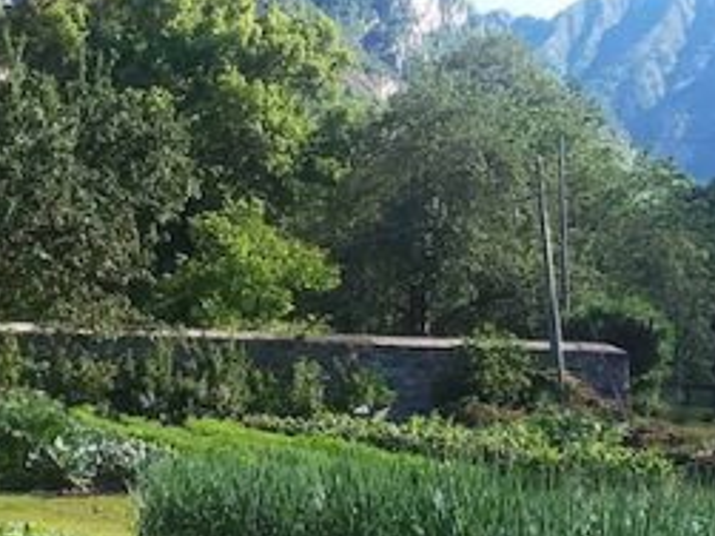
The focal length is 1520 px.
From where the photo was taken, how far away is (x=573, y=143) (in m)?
49.6

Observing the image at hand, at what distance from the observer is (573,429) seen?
26.9 meters

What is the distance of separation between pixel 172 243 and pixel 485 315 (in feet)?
28.7

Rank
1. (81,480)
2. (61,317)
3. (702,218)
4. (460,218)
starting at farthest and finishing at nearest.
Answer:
(702,218), (460,218), (61,317), (81,480)

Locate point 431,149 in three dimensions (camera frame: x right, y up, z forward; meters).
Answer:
(1.98, 3.20, 41.49)

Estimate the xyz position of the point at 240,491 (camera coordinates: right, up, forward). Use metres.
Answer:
(-0.99, -1.90, 12.91)

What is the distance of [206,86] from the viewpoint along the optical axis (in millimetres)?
45183

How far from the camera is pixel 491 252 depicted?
40.8 meters

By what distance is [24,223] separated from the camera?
82.9ft

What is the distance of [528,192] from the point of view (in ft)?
140

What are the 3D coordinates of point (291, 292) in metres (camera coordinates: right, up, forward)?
(-1.62, -0.59, 37.46)

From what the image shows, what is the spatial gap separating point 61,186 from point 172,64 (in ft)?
68.8

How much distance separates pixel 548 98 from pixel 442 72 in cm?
438

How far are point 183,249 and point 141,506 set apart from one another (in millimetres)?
27347

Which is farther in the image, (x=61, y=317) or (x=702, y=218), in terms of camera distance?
(x=702, y=218)

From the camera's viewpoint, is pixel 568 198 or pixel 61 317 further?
pixel 568 198

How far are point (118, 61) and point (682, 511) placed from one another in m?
38.9

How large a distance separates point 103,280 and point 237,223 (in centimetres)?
1194

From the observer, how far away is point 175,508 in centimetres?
1378

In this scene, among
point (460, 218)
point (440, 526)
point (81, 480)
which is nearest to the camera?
point (440, 526)

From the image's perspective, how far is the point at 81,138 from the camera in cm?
2787

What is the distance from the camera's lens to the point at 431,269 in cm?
4103

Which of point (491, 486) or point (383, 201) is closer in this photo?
point (491, 486)
